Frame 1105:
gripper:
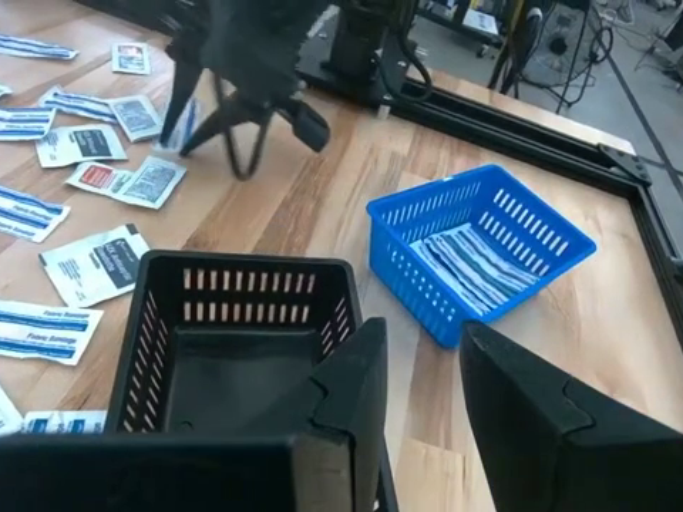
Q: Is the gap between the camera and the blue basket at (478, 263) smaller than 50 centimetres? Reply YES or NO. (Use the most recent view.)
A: YES
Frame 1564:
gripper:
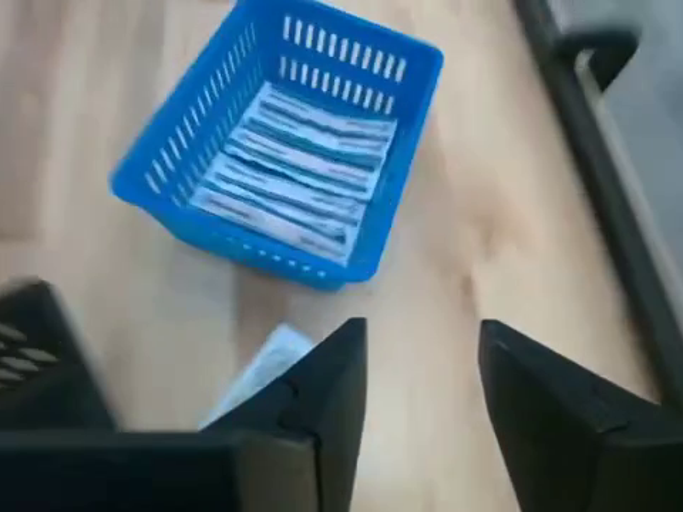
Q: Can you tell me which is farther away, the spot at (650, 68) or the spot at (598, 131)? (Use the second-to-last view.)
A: The spot at (650, 68)
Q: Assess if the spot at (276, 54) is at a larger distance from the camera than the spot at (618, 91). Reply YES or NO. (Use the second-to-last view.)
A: NO
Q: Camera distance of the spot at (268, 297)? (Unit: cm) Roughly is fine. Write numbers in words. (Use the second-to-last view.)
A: Twenty-eight centimetres
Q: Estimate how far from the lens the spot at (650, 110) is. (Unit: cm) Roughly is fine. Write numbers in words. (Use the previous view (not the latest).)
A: Three hundred twenty-four centimetres
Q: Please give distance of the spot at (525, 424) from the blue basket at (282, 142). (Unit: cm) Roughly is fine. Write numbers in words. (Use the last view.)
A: Twenty-four centimetres
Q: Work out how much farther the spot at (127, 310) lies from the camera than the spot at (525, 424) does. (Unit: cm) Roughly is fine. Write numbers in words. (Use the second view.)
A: Fifteen centimetres
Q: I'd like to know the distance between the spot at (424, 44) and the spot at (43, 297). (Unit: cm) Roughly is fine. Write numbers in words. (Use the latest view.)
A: Twenty-two centimetres
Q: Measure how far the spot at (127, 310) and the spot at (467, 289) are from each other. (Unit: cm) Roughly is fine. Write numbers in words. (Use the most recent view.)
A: Eighteen centimetres
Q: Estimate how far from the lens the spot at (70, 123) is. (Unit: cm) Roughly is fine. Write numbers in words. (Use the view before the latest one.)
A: Forty centimetres
